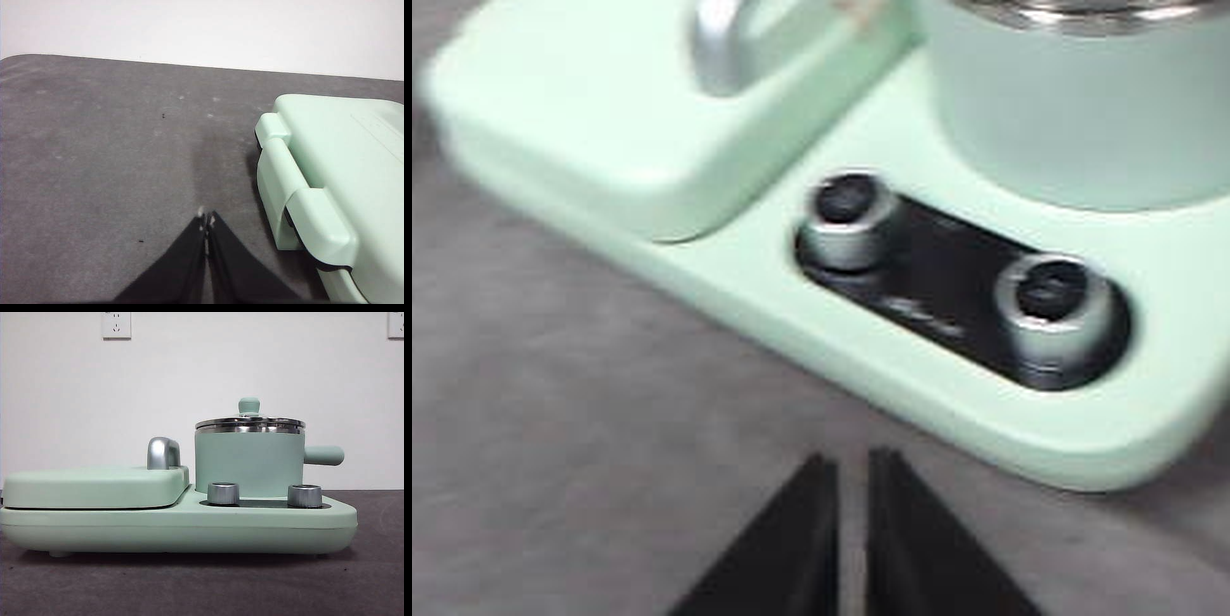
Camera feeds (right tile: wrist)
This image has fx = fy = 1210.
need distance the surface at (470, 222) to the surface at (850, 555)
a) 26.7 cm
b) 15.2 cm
a) 26.7 cm

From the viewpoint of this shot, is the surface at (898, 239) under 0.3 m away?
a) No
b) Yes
a) No

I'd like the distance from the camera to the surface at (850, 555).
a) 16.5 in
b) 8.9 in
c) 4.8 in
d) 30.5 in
a) 16.5 in

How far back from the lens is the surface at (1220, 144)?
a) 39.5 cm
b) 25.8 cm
a) 39.5 cm

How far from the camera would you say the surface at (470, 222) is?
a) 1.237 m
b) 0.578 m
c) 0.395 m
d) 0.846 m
b) 0.578 m

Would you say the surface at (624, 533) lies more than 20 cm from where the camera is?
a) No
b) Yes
b) Yes

